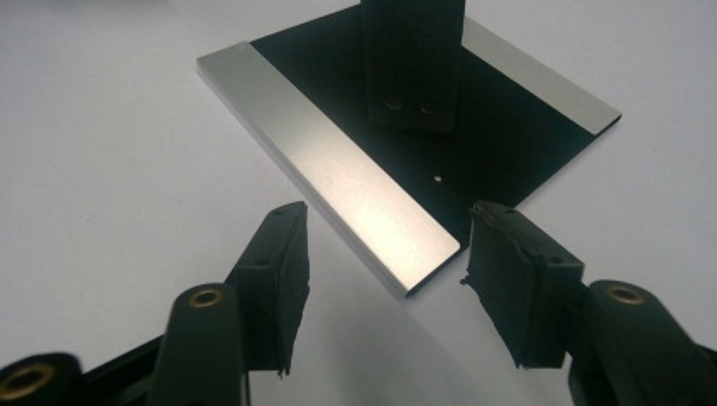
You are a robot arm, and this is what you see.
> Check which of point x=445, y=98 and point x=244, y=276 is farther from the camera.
Point x=445, y=98.
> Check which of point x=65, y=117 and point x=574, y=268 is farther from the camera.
Point x=65, y=117.
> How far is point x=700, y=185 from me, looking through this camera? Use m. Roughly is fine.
Roughly 0.18 m.
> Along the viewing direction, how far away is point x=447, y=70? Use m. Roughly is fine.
Roughly 0.17 m.
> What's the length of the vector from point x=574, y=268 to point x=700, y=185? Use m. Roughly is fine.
Roughly 0.17 m.
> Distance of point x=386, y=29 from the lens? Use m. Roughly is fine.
Roughly 0.16 m.
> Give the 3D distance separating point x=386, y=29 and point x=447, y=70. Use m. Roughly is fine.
Roughly 0.03 m.
